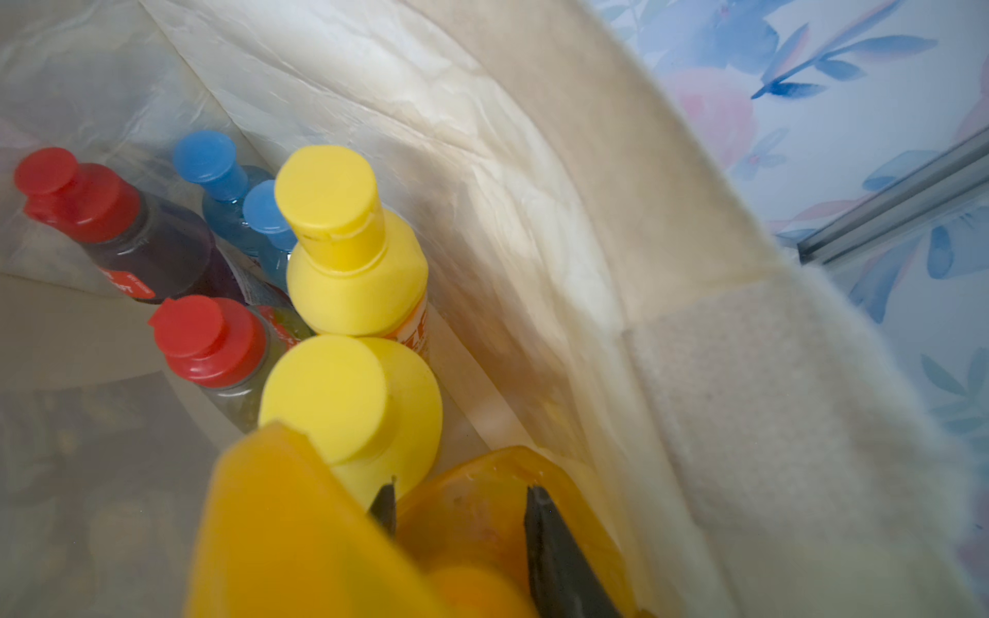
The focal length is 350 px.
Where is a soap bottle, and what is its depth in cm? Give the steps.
Pixel: (358, 271)
Edge pixels: (289, 263), (418, 244)
Span in the image = √((418 − 289)² + (263 − 244)²) = 130 px
Actual span ≈ 5.0 cm
Distance from the camera = focal length × actual span ÷ span in the image = 350 × 5.0 ÷ 130 = 13.5 cm
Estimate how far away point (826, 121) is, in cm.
32.0
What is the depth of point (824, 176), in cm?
36.3
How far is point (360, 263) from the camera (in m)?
0.121
